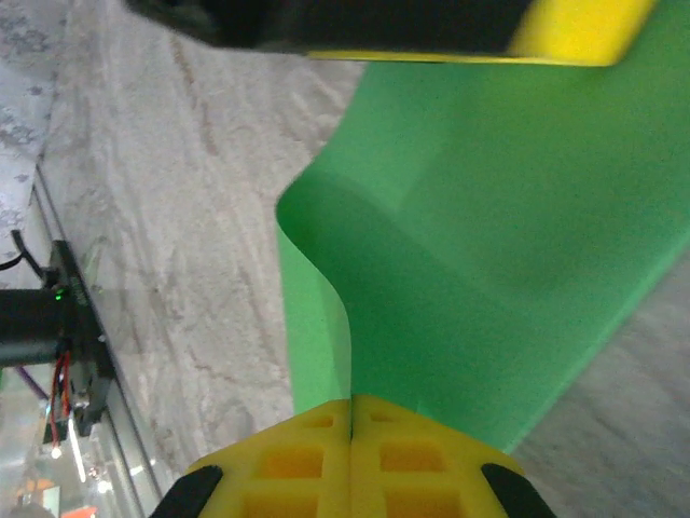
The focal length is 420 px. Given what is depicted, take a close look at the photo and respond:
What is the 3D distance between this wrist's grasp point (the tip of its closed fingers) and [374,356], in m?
0.032

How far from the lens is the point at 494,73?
10.0 centimetres

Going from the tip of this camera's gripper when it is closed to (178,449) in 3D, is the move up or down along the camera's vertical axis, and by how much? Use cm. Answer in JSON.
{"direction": "down", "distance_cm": 6.2}

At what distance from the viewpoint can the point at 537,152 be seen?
0.092 metres

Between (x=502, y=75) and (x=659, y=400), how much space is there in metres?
0.075

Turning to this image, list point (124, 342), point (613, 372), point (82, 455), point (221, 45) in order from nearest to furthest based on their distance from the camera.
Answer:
point (221, 45), point (613, 372), point (124, 342), point (82, 455)

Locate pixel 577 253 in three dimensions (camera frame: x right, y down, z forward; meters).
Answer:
(0.047, -0.001, 0.086)

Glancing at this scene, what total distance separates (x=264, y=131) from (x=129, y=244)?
16.3 centimetres

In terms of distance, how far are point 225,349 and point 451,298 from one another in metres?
0.116

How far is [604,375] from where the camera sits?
83 mm

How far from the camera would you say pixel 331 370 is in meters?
0.129

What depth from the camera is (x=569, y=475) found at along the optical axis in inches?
3.39

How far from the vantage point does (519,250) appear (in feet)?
0.309

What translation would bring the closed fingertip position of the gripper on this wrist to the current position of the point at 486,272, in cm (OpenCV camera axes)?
(3.2, -3.2, 0.6)

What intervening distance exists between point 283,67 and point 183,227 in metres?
0.102

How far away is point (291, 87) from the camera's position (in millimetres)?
161

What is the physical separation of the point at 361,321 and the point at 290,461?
60mm

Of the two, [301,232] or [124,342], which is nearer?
[301,232]

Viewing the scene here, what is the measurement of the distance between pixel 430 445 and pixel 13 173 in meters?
0.668

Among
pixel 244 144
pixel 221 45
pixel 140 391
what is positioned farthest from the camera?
pixel 140 391

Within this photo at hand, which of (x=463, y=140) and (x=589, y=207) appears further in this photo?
(x=463, y=140)

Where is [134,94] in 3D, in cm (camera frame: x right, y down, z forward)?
(-14.9, -11.5, 29.2)

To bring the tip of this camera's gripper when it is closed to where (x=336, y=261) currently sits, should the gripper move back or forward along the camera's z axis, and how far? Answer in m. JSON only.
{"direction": "forward", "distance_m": 0.044}

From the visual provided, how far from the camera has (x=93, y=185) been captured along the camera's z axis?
356mm

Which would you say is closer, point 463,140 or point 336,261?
point 463,140

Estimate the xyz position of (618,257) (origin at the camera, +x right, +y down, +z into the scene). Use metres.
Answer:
(0.053, 0.000, 0.081)

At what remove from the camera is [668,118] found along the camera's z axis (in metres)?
0.077
